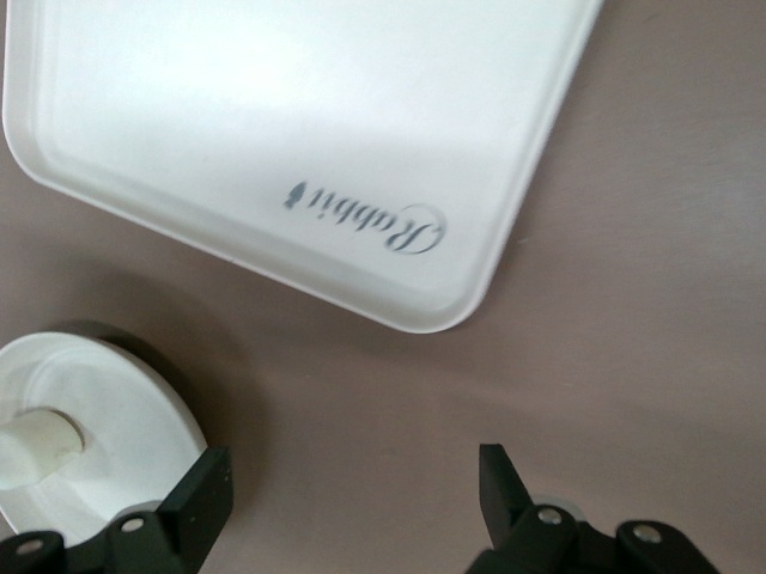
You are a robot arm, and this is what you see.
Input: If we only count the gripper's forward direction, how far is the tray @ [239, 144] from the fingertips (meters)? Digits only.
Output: 0.109
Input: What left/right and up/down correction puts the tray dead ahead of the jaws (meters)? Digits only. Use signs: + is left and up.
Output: [+0.069, +0.129]
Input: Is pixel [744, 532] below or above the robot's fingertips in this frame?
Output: below
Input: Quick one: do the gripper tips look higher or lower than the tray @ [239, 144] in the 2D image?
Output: lower
